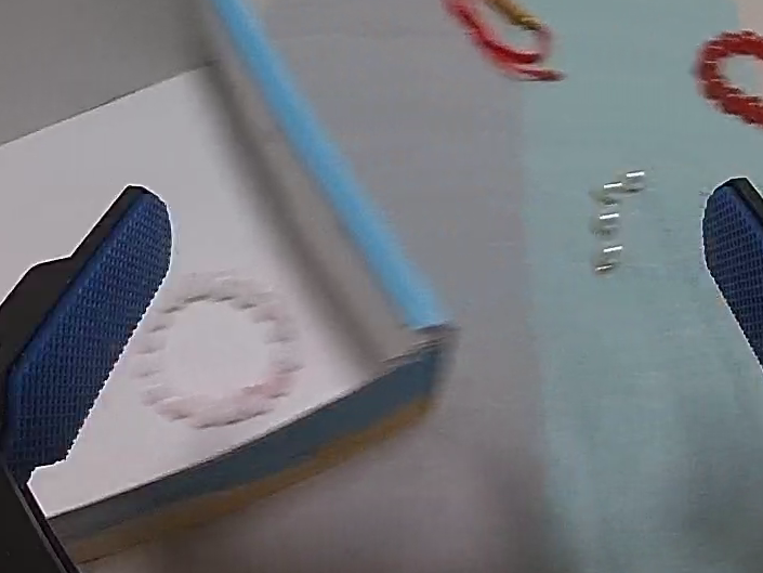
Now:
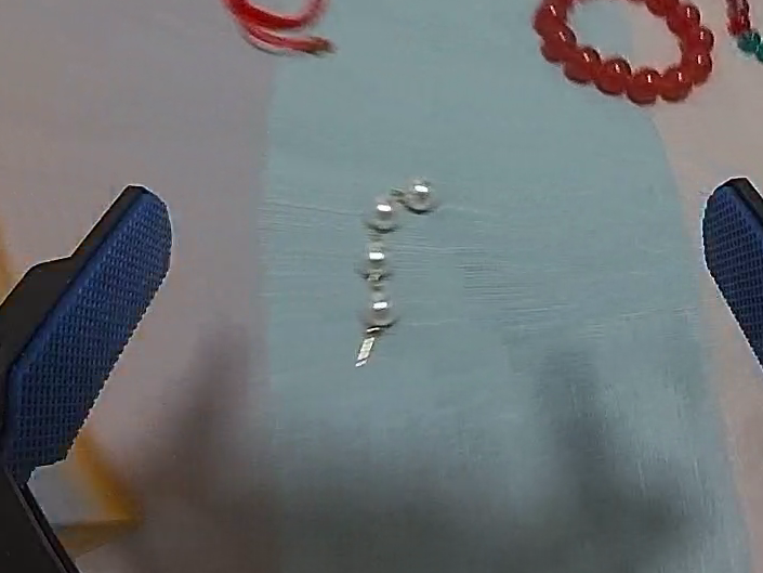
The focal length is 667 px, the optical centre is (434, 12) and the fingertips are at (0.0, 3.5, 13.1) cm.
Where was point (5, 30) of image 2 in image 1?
[284, 48]
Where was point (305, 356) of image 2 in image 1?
[559, 286]
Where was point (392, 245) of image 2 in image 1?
[616, 211]
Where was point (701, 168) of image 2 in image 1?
out of view
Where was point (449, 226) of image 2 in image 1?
[653, 201]
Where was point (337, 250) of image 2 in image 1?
[575, 214]
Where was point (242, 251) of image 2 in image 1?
[511, 215]
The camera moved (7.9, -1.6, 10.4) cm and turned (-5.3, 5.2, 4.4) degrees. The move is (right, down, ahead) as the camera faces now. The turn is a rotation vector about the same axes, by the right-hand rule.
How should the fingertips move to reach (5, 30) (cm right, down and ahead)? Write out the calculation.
Match in image 1: (284, 48)
Lens distortion: too large to triangulate
Estimated depth ≈ 26.5 cm
Right of the camera ≈ -20.0 cm
Down from the camera ≈ 0.8 cm
From the fingertips = (right, down, depth) − fingertips = (-20.0, 0.8, 26.5) − (0.0, 3.5, 13.1) = (-20.0, -2.7, 13.4) cm
If I closed now, would that point be between the fingertips? no
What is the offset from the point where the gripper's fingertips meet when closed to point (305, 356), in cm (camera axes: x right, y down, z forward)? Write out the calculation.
Match in image 1: (559, 286)
Lens distortion: too large to triangulate
Estimated depth ≈ 18.8 cm
Right of the camera ≈ -4.1 cm
Down from the camera ≈ 10.9 cm
From the fingertips = (right, down, depth) − fingertips = (-4.1, 10.9, 18.8) − (0.0, 3.5, 13.1) = (-4.1, 7.4, 5.7) cm
If I closed now, would that point be between the fingertips? no
